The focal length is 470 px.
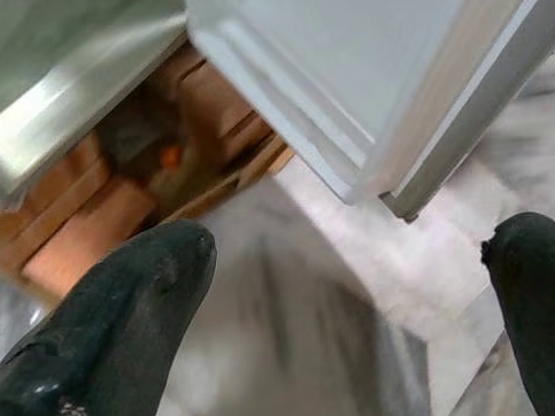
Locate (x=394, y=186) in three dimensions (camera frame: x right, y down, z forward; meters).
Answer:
(0.131, -0.024, 0.513)

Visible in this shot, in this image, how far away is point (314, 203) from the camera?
889 mm

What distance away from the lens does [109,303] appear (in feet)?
0.215

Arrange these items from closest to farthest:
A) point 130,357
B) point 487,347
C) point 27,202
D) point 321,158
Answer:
1. point 130,357
2. point 321,158
3. point 27,202
4. point 487,347

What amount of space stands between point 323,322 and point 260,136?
13.99 inches

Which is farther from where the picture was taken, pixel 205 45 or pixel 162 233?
pixel 205 45

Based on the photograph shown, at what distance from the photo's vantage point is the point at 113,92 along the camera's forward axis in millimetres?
572

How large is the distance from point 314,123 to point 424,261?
0.471 meters

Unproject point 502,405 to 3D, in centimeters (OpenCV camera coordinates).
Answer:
(38.2, 33.4, 75.7)

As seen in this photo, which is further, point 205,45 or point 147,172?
point 147,172

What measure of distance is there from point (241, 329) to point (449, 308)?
1.228 ft

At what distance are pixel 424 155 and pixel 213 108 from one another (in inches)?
15.18

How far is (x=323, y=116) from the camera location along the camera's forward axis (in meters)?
0.491

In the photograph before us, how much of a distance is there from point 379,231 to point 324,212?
0.364 ft

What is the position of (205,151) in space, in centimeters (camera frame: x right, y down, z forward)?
(-12.9, -10.2, 85.6)

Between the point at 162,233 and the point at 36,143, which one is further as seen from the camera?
the point at 36,143

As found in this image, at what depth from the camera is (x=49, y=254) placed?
27.81 inches

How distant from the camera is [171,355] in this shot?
8.4 centimetres

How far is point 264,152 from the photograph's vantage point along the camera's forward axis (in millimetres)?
880

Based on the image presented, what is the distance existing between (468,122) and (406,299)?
491 millimetres

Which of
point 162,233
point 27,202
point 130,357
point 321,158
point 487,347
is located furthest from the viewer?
point 487,347

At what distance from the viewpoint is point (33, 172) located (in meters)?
0.533

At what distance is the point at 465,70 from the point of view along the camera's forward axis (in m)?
0.356
